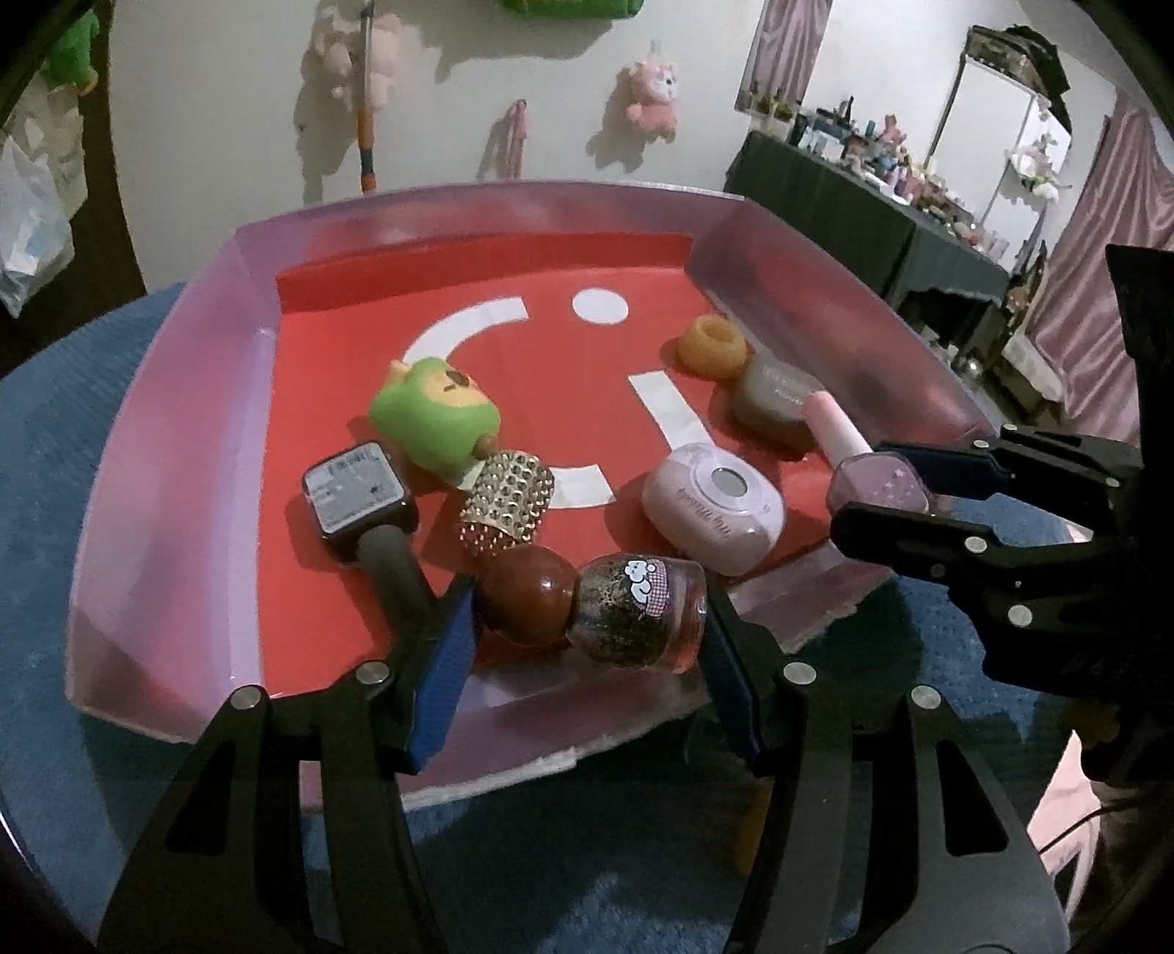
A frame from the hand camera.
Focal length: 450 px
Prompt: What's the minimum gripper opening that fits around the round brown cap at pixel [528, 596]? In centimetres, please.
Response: About 2.3 centimetres across.

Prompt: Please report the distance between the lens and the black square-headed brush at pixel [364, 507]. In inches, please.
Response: 5.0 inches or so.

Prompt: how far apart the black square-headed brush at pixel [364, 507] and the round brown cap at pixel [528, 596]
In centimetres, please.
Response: 6.2 centimetres

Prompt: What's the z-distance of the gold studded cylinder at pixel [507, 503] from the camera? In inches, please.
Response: That's 5.2 inches.

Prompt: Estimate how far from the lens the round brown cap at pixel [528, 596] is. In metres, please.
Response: It's about 0.101 metres away.

